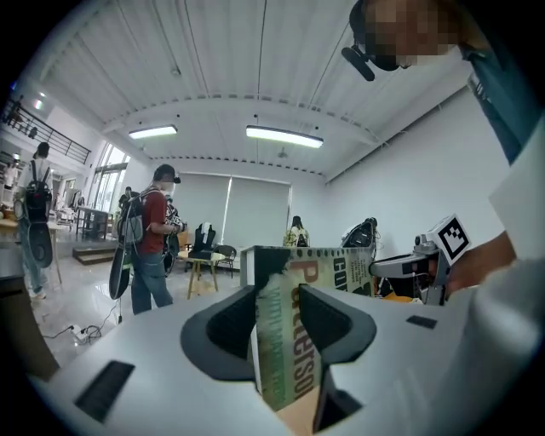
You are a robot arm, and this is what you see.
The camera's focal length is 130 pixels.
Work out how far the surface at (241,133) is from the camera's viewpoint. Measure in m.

2.11 metres

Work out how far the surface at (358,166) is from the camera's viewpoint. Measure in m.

2.20 metres

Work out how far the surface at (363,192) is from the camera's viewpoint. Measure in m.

2.09 metres

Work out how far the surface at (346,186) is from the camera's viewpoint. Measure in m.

2.61 metres

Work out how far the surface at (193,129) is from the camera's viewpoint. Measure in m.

1.91 metres

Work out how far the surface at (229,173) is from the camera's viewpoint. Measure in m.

3.21 metres

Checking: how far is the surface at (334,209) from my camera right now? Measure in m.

3.01 metres

